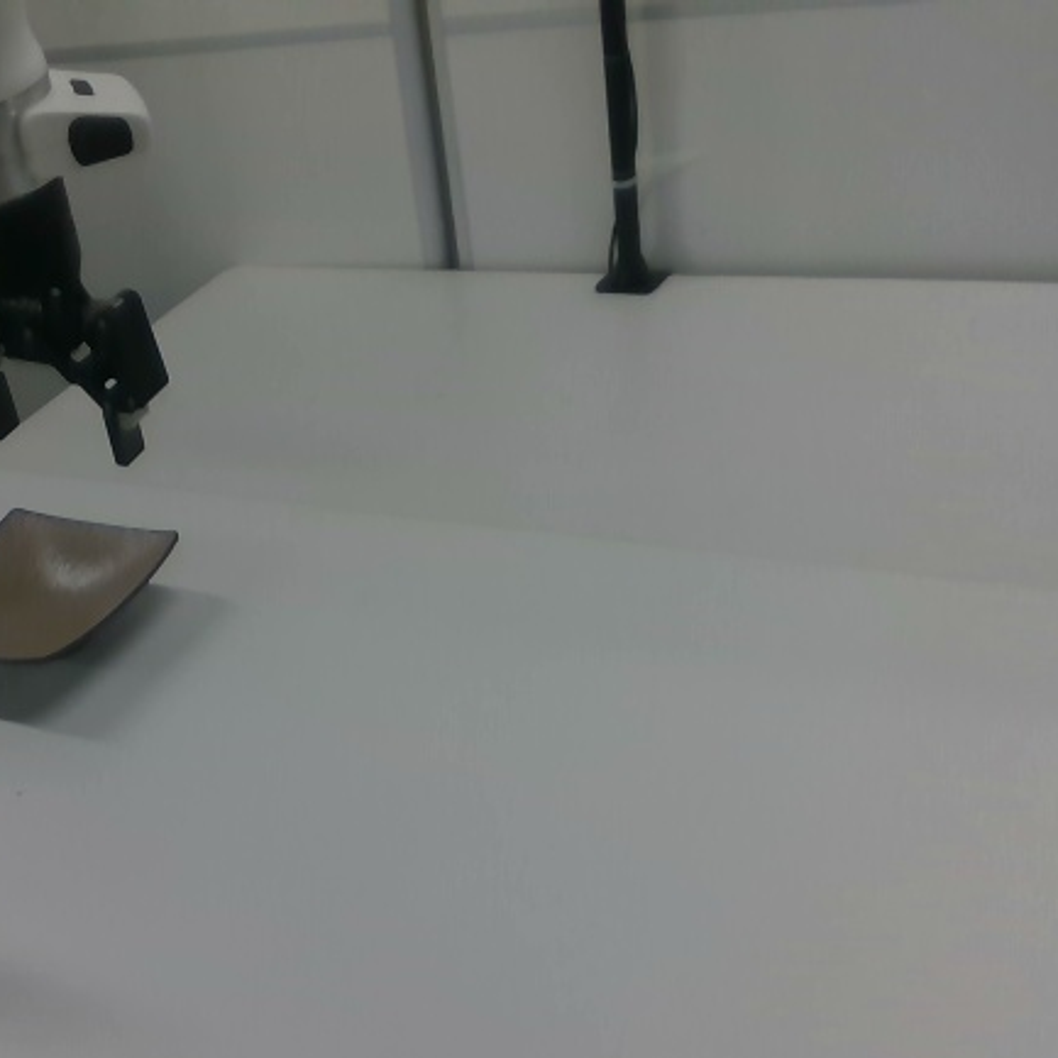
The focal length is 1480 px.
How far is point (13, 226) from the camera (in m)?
0.752
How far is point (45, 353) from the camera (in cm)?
80.9
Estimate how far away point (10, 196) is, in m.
0.750
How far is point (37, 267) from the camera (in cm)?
77.0
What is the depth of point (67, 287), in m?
0.787
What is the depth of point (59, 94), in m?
0.740
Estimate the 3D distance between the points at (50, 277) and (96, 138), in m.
0.077
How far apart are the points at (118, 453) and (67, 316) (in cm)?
8.7
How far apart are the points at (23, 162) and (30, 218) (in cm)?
3.2
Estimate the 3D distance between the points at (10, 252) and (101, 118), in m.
0.082
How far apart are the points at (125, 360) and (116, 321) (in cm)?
2.2
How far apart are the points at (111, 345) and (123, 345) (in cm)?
0.7
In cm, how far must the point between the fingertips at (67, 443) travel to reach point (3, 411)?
4.5
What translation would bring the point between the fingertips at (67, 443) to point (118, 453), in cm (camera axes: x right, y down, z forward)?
3.5, 0.9, -3.3
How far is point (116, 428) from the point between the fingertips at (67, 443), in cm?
5.6
